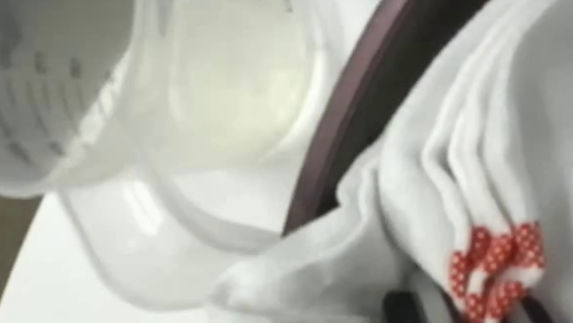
1. Between the surface at (385, 0) and the surface at (44, 52), how much farther out is the latter?
Approx. 2.1 in.
2. Is it more than 3 in from the camera to the surface at (369, 157)?
Yes.
3. Which is farther out, the surface at (44, 268) or the surface at (407, 129)?
The surface at (44, 268).
